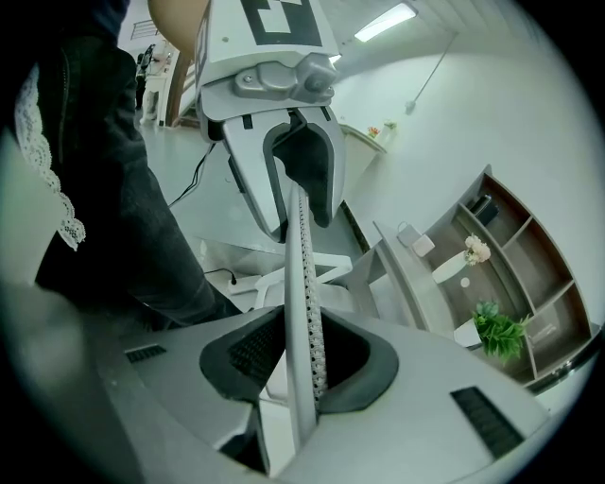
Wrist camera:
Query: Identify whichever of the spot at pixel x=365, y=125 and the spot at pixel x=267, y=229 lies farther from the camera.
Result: the spot at pixel x=365, y=125
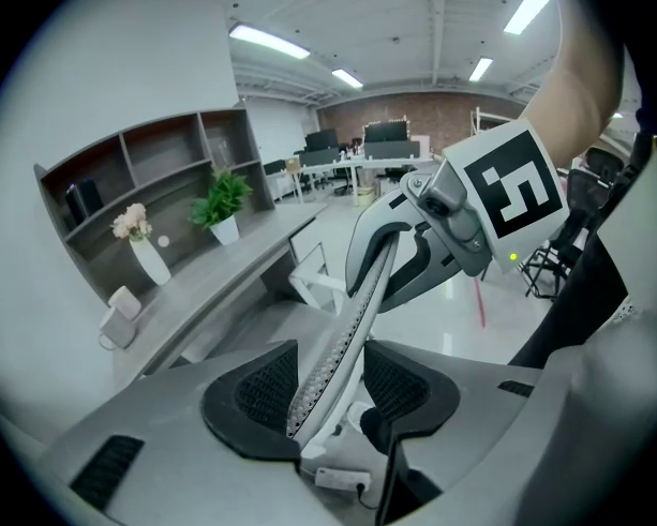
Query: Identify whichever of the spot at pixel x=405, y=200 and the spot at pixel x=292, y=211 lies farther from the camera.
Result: the spot at pixel x=292, y=211
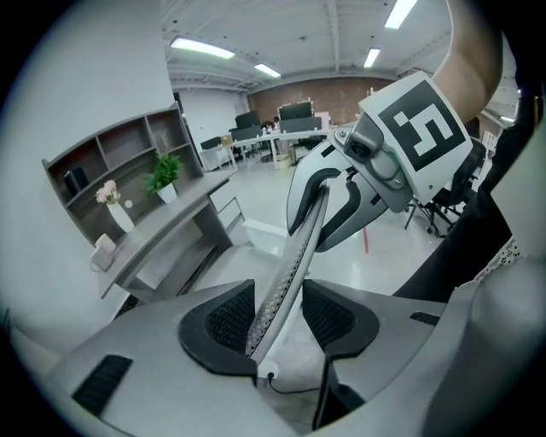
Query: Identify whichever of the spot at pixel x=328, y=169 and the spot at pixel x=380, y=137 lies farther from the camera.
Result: the spot at pixel x=328, y=169
